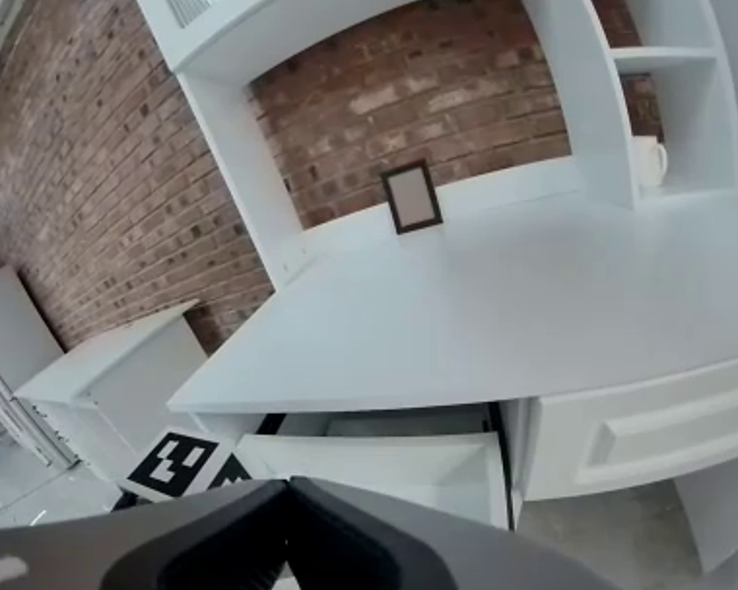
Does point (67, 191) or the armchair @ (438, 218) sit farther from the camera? No armchair in view.
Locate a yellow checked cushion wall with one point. No yellow checked cushion wall visible.
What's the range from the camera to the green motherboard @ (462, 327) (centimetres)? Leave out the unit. Not in the image.
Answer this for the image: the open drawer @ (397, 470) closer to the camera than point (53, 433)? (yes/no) Yes.
